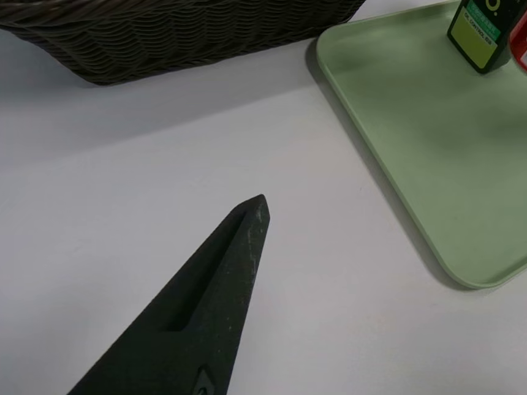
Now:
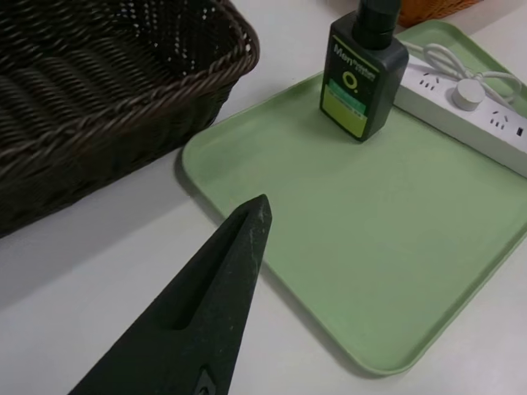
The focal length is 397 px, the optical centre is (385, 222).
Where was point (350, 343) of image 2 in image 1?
[442, 251]
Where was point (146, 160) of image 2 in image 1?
[284, 39]
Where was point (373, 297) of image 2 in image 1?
[470, 217]
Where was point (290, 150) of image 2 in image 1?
[413, 65]
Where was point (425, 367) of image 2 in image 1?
[509, 294]
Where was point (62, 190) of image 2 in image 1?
[213, 41]
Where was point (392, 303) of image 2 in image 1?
[487, 227]
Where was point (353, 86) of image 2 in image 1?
[494, 7]
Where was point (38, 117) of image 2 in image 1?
out of view
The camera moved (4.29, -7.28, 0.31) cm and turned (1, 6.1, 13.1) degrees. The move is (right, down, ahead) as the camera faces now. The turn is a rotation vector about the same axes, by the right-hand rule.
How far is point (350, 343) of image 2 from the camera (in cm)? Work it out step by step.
In image 1: (442, 251)
Lens distortion: small
With the camera's turn undone = (442, 251) rotated by (-1, -6.1, -13.1) degrees = (406, 249)
Disparity in y = 249 - 343 = -94 px
Pixels from centre = 249 - 222 = 27 px
Depth = (focal length × move down - pixels from centre × move ahead) / disparity = (397 × (-7.28) - 27 × 0.31) / (-94) = (-2890.16 - 8.37) / (-94) = -2898.53 / (-94) = 30.8 cm
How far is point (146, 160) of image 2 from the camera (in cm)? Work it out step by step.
In image 1: (284, 39)
Lens distortion: small
With the camera's turn undone = (284, 39) rotated by (-1, -6.1, -13.1) degrees = (199, 74)
Disparity in y = 74 - 160 = -86 px
Pixels from centre = 74 - 222 = -148 px
Depth = (focal length × move down - pixels from centre × move ahead) / disparity = (397 × (-7.28) - (-148) × 0.31) / (-86) = (-2890.16 - (-45.88)) / (-86) = -2844.28 / (-86) = 33.1 cm
